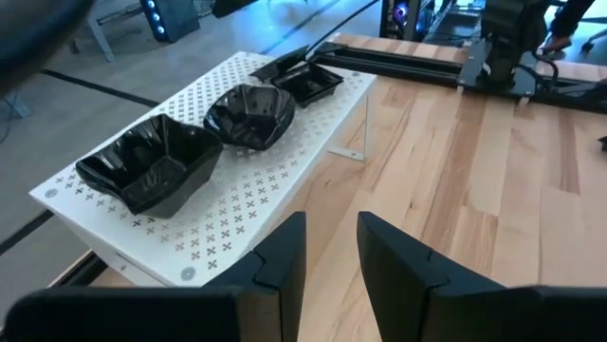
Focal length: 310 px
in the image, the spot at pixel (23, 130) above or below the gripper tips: above
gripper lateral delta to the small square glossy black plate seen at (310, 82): left by 0.2 inches
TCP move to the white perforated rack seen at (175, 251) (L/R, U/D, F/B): left by 4.1 inches, down by 2.8 inches, forward by 3.6 inches
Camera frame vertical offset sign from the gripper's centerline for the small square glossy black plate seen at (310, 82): up
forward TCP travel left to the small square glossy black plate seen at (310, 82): 10.3 inches
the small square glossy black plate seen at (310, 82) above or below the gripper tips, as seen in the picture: above
